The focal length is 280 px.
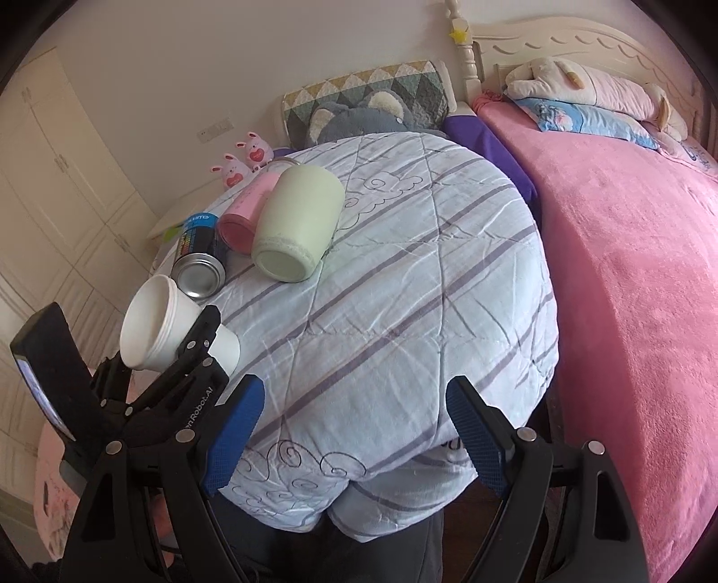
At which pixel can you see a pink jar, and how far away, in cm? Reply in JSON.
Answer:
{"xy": [249, 211], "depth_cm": 26.9}

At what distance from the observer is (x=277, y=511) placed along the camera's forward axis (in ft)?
0.689

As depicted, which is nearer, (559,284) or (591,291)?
(591,291)

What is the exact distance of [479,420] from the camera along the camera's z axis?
8.1 cm

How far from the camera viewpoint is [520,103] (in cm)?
66.6

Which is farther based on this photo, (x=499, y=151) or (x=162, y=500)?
(x=499, y=151)

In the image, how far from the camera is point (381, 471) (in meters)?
0.161

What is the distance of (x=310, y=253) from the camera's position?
0.754 ft

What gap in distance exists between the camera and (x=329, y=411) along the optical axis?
17.0cm

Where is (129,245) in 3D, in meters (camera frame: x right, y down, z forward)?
(-1.615, -0.447, 1.481)

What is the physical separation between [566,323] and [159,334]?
581 mm

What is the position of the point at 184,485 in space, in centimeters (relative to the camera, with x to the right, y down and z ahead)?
(-4.4, 4.6, 5.1)

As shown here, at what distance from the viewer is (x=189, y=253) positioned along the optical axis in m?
0.251

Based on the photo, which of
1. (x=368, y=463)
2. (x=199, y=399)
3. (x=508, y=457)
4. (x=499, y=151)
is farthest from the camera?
(x=499, y=151)

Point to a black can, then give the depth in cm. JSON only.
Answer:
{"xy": [200, 260], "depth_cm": 25.6}

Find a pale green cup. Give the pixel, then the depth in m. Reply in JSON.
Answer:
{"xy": [296, 220], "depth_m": 0.224}

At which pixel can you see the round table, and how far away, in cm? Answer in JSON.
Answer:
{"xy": [404, 292], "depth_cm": 20.7}

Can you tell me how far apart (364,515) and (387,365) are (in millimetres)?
177

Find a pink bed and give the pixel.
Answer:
(628,247)

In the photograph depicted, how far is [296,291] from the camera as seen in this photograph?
9.80 inches

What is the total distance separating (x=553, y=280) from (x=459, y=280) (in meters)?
0.414

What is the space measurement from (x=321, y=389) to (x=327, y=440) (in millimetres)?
35
